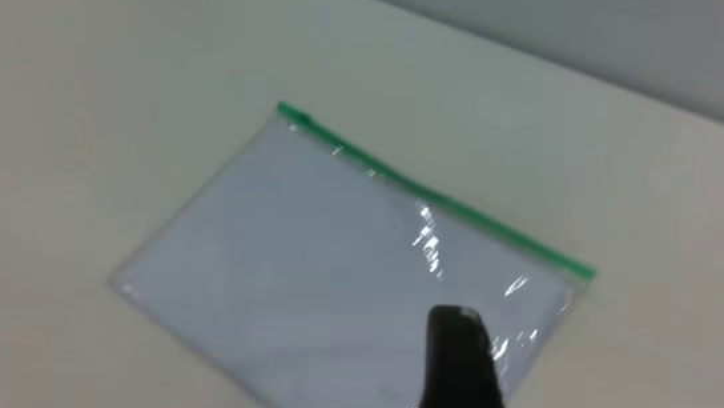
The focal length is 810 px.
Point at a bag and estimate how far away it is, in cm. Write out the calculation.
Location: (304, 268)
Opposite edges: (265, 404), (417, 185)
Apparent size = sqrt((417 - 265)^2 + (404 - 185)^2) = 267 px
Actual size ≈ 22.6 cm
Distance = focal length * actual size / apparent size = 810 * 22.6 / 267 = 68.6 cm
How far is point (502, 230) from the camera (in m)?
0.680
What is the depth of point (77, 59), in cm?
81.3
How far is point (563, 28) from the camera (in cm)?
76.8
